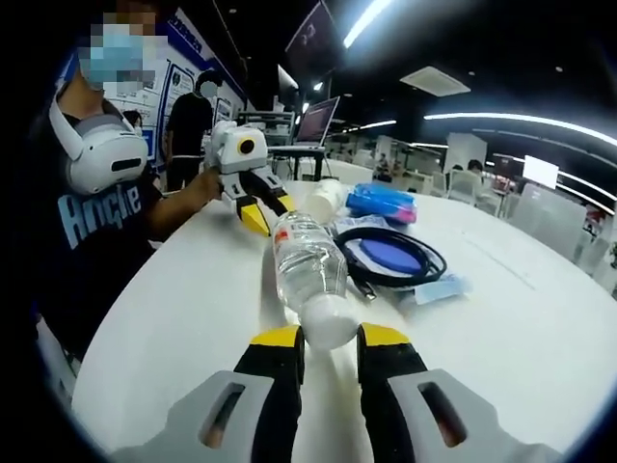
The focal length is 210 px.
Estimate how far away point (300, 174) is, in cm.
187.5
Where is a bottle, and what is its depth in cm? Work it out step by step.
Pixel: (309, 262)
Edge pixels: (276, 287), (346, 273)
Size in pixels = sqrt((346 - 276)**2 + (287 - 273)**2) = 71 px
True size ~ 4.8 cm
Depth = focal length * true size / size in pixels = 210 * 4.8 / 71 = 14.2 cm
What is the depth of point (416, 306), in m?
0.181
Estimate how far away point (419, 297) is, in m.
0.158
